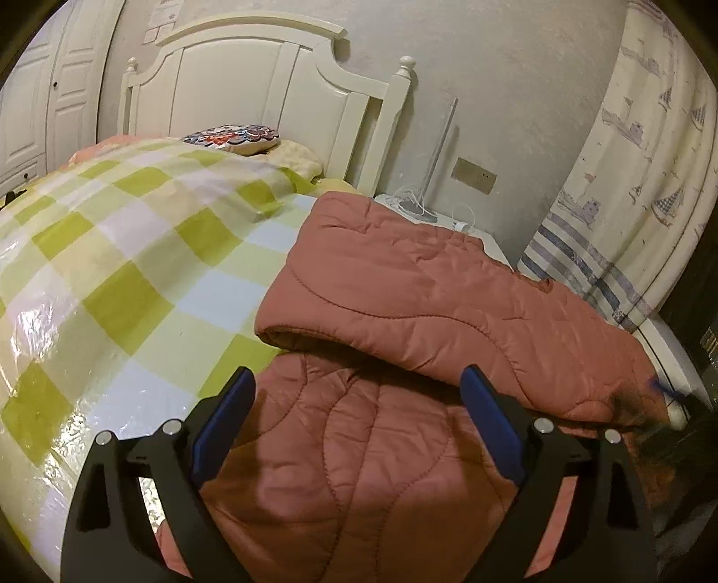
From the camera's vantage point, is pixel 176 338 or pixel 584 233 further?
pixel 584 233

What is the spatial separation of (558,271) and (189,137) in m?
1.31

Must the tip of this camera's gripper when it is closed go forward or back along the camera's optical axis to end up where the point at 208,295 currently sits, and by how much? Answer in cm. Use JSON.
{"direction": "forward", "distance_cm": 6.9}

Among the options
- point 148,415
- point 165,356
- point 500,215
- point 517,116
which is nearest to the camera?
point 148,415

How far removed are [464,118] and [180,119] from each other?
1.35 metres

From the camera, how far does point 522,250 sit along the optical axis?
1.07 m

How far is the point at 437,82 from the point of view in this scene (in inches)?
30.32

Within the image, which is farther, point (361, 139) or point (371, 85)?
point (361, 139)

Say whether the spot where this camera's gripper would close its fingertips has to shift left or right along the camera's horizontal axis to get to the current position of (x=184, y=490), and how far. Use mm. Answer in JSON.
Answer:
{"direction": "left", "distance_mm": 41}

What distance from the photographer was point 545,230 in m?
0.77

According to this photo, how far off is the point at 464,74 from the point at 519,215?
0.63 m

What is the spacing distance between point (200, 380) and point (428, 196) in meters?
1.08

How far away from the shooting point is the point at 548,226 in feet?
2.51

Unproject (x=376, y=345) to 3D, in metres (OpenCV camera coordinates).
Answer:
(0.010, 0.024, 0.140)

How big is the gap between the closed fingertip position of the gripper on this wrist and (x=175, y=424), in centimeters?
8.6

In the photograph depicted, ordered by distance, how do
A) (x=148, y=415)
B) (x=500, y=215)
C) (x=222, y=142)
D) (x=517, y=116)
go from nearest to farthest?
(x=148, y=415) < (x=222, y=142) < (x=517, y=116) < (x=500, y=215)

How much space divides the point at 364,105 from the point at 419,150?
0.916ft

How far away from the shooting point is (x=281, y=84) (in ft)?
2.75

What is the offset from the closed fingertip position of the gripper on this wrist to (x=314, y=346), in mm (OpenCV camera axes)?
(-26, -6, 31)

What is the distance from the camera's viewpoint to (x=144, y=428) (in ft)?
0.35

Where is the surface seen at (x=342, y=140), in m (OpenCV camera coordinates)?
(-0.060, -0.617, 0.942)

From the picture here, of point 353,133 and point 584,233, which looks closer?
point 584,233

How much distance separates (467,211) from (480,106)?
1.475 ft

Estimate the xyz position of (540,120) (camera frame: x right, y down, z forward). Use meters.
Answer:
(0.727, -0.710, 0.738)

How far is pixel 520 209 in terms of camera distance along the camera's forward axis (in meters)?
0.97

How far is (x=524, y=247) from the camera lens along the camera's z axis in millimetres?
1057

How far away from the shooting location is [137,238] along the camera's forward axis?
0.589 ft
